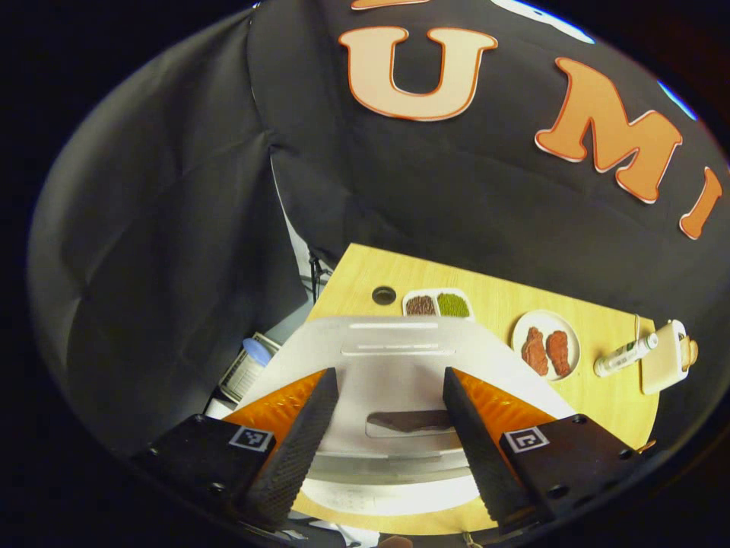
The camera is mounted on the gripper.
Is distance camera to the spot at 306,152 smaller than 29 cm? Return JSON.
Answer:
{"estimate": false}
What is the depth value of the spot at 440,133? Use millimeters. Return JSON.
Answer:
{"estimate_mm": 420}
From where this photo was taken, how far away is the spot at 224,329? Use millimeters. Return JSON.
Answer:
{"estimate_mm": 722}
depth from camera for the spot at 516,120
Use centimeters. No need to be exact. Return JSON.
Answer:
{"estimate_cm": 31}
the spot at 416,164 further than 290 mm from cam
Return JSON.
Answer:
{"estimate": true}
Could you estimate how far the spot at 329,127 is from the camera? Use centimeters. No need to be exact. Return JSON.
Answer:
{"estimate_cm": 53}
